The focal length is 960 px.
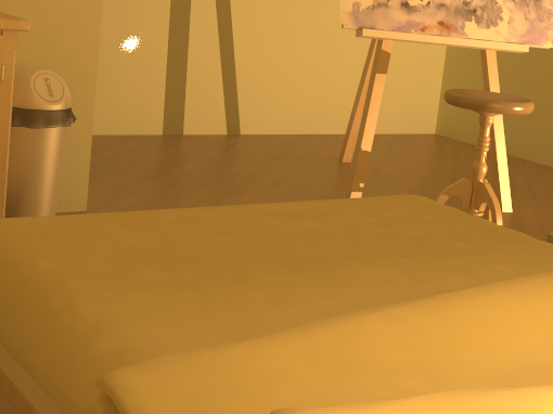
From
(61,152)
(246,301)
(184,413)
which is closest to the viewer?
(184,413)

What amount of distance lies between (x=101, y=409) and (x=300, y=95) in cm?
463

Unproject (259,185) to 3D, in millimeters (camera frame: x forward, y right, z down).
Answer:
(4221, -71, -94)

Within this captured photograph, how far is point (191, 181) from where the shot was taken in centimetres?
417

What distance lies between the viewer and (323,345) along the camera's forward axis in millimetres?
1196

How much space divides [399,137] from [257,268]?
4484 mm

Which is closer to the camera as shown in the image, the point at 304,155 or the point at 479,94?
the point at 479,94

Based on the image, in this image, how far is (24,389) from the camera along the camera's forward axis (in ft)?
5.22

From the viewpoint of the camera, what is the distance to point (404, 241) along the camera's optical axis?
74.3 inches

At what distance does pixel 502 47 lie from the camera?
405 centimetres

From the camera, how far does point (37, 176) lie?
3.09 m

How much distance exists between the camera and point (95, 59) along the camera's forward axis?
3398 millimetres

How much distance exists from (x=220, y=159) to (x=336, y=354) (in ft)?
11.6

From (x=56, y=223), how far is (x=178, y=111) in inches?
138

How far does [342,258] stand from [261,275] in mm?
202

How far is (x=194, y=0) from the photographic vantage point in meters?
5.10

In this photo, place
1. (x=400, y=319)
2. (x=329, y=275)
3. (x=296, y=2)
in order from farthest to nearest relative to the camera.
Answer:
(x=296, y=2) → (x=329, y=275) → (x=400, y=319)

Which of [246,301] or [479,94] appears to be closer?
[246,301]

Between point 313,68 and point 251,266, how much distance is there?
4.11 m

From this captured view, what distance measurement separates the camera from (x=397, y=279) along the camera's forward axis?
1646 mm

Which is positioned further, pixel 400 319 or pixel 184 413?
pixel 400 319

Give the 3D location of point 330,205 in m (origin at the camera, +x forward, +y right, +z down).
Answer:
(2.12, 0.12, 0.00)

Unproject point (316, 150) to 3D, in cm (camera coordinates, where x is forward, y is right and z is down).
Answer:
(524, 22, -31)
